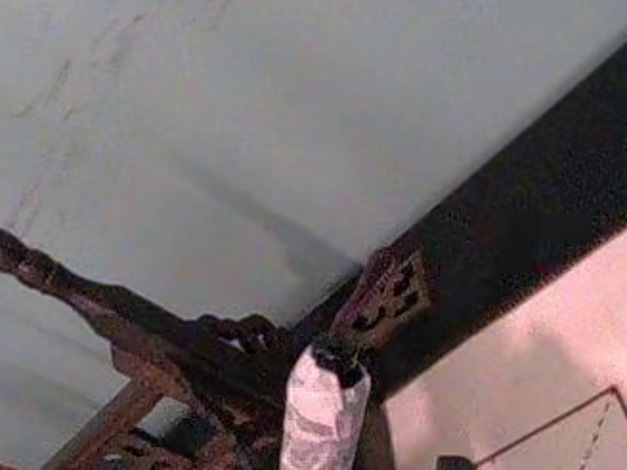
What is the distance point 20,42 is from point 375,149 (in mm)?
170

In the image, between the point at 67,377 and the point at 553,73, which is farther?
the point at 67,377

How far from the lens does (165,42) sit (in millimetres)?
325

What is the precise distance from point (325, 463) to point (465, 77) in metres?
0.24

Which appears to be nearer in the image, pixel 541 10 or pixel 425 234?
pixel 541 10

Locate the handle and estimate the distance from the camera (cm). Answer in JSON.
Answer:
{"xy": [318, 436], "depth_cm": 13.7}

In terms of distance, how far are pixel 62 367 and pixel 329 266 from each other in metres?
0.18

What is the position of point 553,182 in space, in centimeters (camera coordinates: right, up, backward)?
(9.9, 2.2, -32.2)

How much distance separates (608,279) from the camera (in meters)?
0.27

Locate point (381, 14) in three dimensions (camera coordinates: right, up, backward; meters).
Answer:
(0.028, 0.094, -0.323)

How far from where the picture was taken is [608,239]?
27.7 centimetres

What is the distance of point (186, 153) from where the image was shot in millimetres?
362

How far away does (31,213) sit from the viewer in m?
0.38

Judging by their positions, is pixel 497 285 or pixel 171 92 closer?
pixel 497 285

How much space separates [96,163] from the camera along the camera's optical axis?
0.36 m

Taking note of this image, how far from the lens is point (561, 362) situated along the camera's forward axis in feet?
0.88

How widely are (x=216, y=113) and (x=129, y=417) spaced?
0.14 metres

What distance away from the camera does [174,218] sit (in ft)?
1.27
